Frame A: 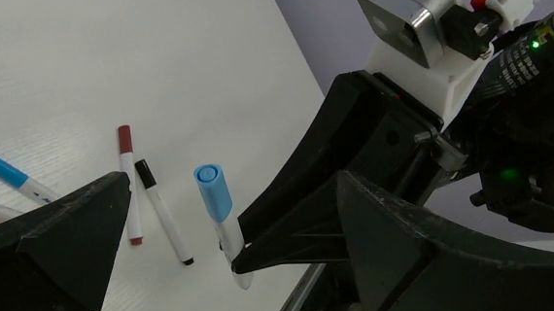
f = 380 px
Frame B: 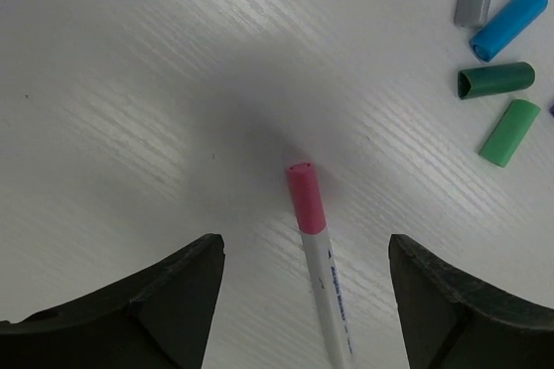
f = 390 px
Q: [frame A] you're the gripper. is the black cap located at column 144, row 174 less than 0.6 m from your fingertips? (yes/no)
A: Yes
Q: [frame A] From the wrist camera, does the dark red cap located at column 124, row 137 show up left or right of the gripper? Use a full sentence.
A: Relative to the gripper, the dark red cap located at column 124, row 137 is on the left.
